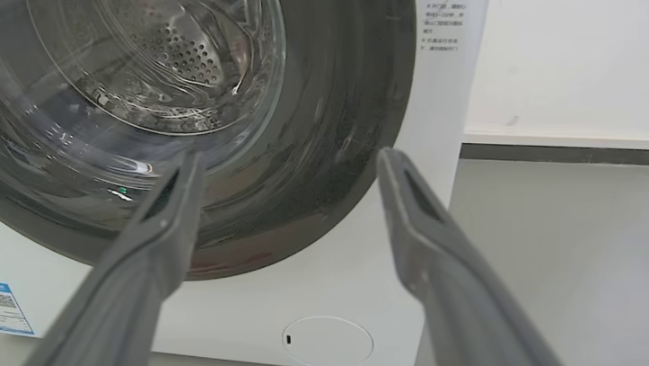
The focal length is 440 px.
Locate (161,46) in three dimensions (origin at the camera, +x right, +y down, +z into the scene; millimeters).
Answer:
(-157, -130, 402)

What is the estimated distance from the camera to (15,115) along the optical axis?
0.409m

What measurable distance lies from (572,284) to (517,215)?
0.174 meters

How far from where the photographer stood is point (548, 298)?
0.739 meters

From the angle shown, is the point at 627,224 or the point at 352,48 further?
the point at 627,224

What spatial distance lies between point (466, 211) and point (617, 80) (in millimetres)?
402

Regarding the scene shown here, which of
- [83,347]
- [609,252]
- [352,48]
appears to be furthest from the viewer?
[609,252]

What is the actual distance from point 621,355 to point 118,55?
749 mm

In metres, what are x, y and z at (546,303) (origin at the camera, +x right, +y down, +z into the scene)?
(0.338, 0.183, 0.733)

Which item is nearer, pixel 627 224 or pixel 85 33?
pixel 85 33

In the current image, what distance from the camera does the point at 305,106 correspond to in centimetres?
35.6

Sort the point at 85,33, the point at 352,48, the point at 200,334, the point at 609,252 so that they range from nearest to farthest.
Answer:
1. the point at 352,48
2. the point at 85,33
3. the point at 200,334
4. the point at 609,252

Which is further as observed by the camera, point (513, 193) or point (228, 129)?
point (513, 193)

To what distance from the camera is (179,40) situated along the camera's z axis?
1.306ft

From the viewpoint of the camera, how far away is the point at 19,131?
0.414m

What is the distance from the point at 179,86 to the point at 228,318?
0.298 metres

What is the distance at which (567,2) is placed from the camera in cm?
83.3

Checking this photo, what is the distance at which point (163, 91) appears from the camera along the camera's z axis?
42.9cm

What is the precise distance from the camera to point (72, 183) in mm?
435

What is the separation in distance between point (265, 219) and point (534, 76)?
74.0 cm

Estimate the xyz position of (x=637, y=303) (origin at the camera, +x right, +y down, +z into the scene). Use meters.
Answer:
(0.475, 0.182, 0.731)

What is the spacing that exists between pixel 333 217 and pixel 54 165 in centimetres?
28.9

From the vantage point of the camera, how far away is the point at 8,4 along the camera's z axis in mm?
367
